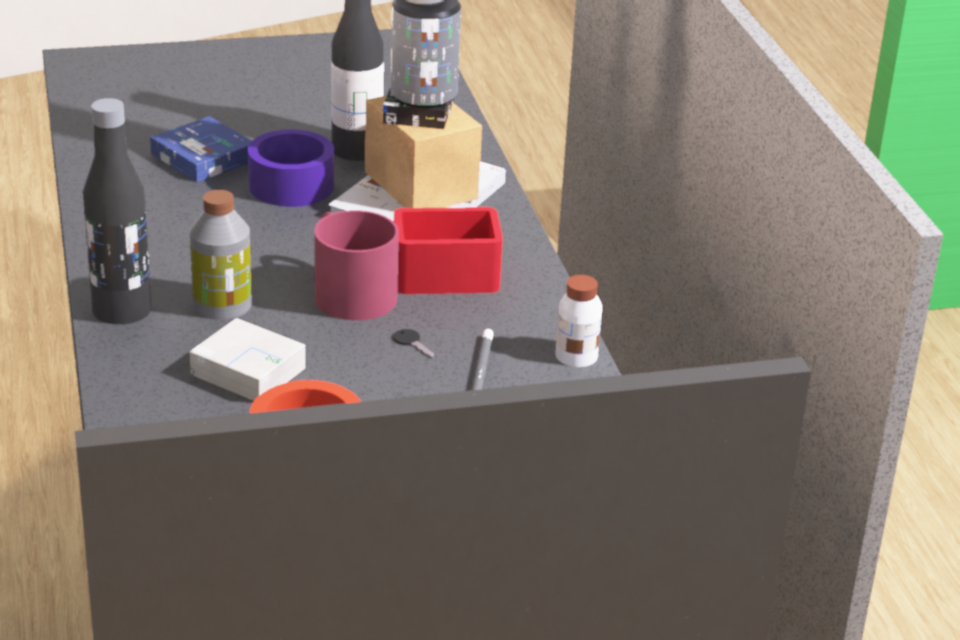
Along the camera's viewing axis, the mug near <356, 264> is 6.3 ft out.
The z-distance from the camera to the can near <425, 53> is 6.6 ft.
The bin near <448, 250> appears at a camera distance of 6.4 ft.
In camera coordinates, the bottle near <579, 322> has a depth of 6.1 ft.
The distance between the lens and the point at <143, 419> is 5.8 ft.
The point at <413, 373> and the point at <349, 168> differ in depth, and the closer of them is the point at <413, 373>.
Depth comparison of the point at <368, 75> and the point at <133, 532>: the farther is the point at <368, 75>.
